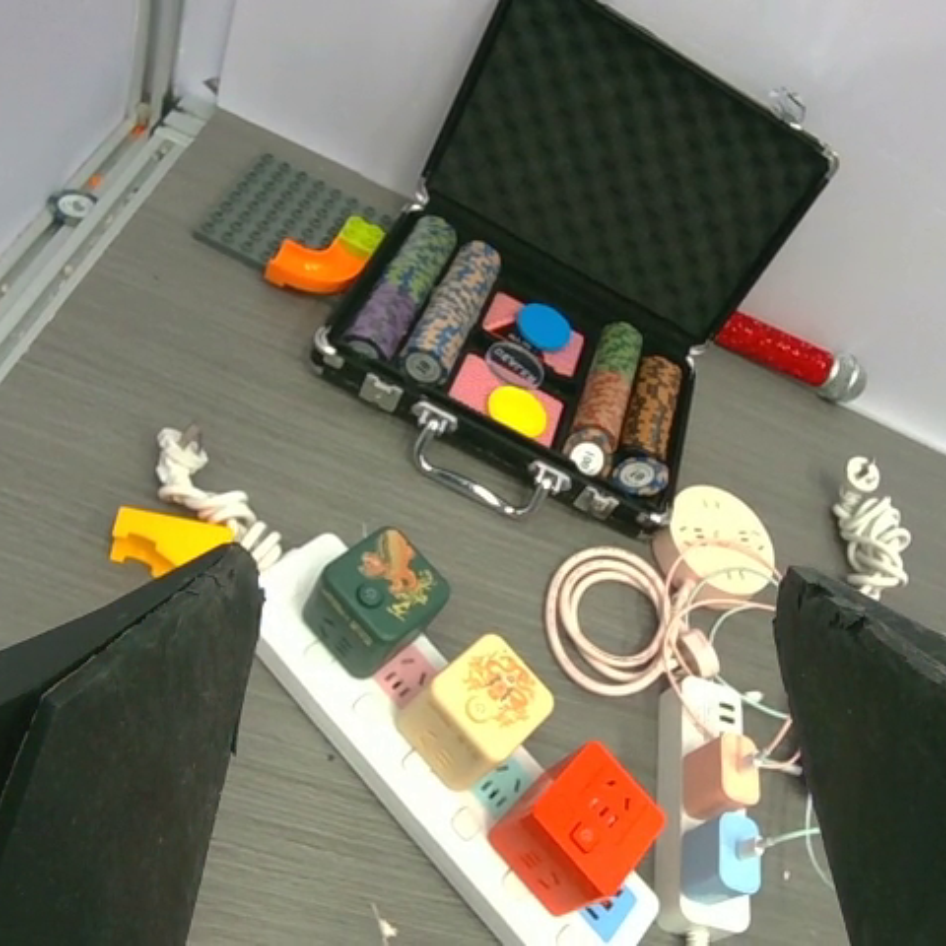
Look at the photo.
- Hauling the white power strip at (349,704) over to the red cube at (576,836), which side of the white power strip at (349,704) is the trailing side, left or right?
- left
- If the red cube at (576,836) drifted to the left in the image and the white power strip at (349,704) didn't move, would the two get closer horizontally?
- yes
